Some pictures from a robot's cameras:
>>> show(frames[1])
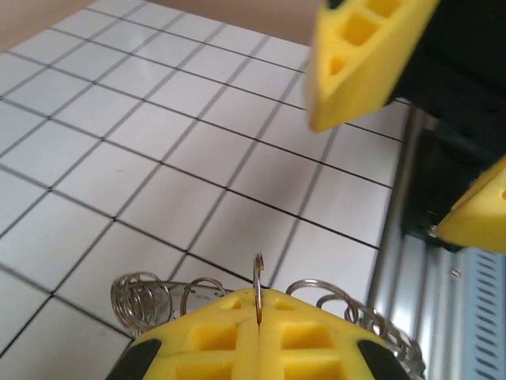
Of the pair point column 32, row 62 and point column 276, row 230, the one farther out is point column 32, row 62.
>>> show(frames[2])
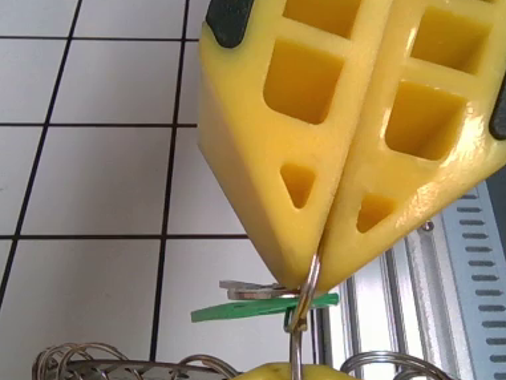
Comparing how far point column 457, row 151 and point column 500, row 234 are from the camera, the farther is point column 500, row 234.
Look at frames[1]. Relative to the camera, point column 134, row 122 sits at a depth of 47cm.
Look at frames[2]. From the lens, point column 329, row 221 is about 8cm away.
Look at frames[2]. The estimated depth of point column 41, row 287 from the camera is 35cm.
